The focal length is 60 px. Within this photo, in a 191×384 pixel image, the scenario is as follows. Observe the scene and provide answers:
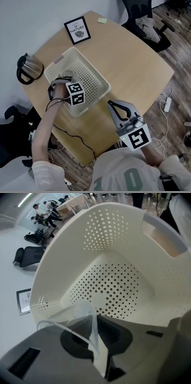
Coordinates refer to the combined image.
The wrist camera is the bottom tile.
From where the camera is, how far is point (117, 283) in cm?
18.8

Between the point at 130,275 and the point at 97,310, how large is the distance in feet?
0.569

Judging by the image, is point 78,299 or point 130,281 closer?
point 130,281

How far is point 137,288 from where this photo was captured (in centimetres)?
16.7

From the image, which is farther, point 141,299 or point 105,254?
point 105,254

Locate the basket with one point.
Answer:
(122, 226)

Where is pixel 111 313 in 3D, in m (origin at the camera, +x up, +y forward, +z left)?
(-0.091, 0.195, -0.060)

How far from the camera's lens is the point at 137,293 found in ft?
0.548

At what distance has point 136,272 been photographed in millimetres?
166

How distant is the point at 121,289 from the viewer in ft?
0.599

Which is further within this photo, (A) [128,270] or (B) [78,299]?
(B) [78,299]

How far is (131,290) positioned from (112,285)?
0.068 m

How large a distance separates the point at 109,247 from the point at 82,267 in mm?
123

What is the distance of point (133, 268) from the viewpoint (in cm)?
16.8

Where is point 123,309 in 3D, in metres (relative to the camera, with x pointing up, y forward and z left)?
(-0.073, 0.182, -0.100)

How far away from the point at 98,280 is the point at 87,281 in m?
0.043

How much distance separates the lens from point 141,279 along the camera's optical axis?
16.1 cm

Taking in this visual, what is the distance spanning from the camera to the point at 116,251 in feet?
0.580
